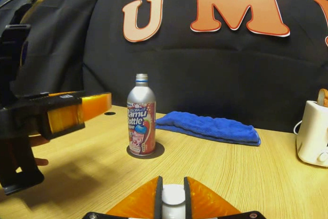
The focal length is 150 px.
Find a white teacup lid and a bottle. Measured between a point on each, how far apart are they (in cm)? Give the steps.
White teacup lid: at (173, 198), depth ~ 11.0 cm
Bottle: at (141, 122), depth ~ 30.0 cm
Offset across the image ~ 8.8 cm
Depth offset = 30.0 - 11.0 = 19.0 cm
Straight-line distance = sqrt(offset across the image**2 + depth offset**2) = sqrt(8.8**2 + 19.0**2) = 20.9 cm
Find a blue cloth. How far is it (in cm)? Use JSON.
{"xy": [207, 127], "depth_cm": 44.7}
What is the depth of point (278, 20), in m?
0.308
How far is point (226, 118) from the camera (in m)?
0.547
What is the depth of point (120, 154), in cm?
31.8
